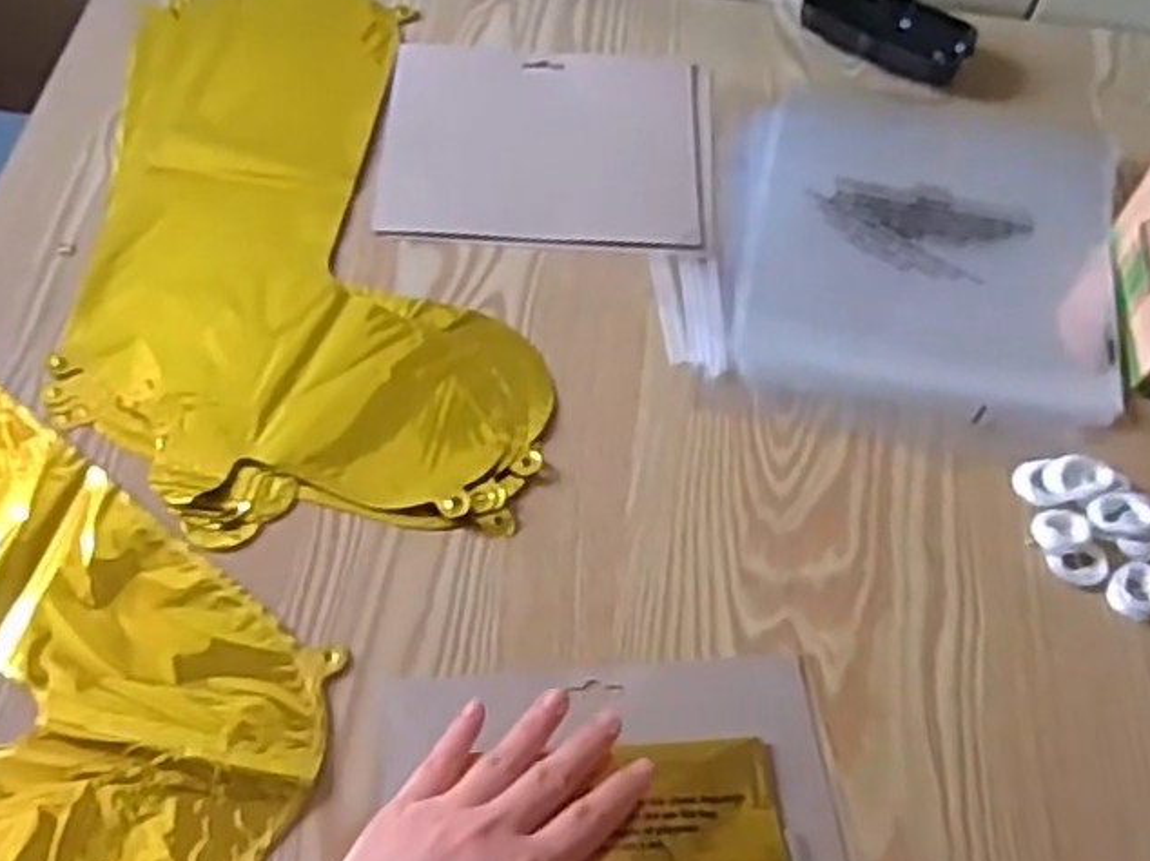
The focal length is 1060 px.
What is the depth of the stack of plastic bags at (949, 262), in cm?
62.6
